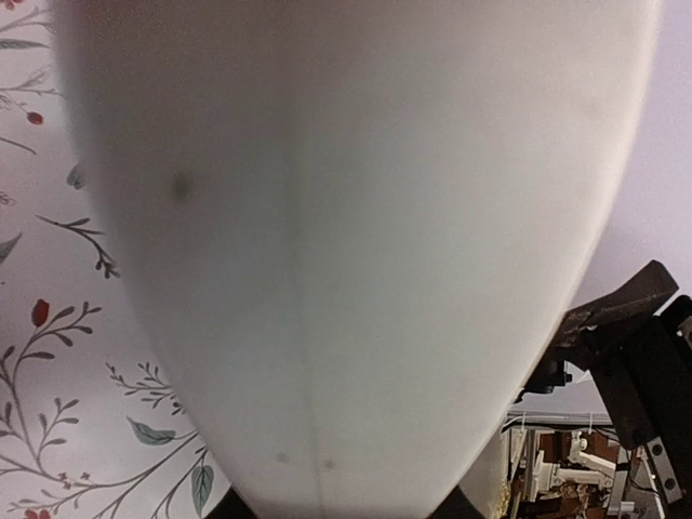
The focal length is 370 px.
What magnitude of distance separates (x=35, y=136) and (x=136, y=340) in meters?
0.105

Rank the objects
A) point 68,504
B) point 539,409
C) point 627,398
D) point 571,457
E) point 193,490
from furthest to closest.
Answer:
point 571,457
point 539,409
point 193,490
point 627,398
point 68,504

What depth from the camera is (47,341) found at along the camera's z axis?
11.7cm

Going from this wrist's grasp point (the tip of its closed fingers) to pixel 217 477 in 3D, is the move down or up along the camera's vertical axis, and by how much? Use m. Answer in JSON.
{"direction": "down", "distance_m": 0.073}

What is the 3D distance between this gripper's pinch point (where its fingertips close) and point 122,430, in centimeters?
11.6

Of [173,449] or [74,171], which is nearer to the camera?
[74,171]

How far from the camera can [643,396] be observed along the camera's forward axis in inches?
5.21

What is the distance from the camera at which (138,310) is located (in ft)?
0.507

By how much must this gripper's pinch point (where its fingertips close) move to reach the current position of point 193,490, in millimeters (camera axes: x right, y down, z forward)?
(-81, 75, 68)

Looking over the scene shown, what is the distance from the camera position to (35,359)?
4.37 inches

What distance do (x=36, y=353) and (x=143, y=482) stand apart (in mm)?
82

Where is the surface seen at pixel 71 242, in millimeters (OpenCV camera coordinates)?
(-118, -5, 131)

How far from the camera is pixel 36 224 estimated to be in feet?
0.385

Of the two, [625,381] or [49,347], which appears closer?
[49,347]

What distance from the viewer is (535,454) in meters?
1.058

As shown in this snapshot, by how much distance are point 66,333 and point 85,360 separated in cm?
1.5

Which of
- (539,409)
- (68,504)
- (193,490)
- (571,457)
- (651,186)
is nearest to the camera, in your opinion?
(68,504)

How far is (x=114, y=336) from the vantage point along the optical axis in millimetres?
143

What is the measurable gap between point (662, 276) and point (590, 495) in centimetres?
430.2

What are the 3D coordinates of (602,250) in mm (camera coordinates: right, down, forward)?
(496, -8, 584)

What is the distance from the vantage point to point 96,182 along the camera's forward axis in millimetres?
140

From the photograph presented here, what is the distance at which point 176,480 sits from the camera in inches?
6.07

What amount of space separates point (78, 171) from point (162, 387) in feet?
0.362

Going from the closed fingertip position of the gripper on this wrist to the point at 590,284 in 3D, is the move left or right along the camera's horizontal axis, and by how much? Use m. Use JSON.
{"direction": "right", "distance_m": 0.486}

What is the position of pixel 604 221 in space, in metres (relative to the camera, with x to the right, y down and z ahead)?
(0.493, -0.063, 0.572)

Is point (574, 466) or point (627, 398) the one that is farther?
point (574, 466)
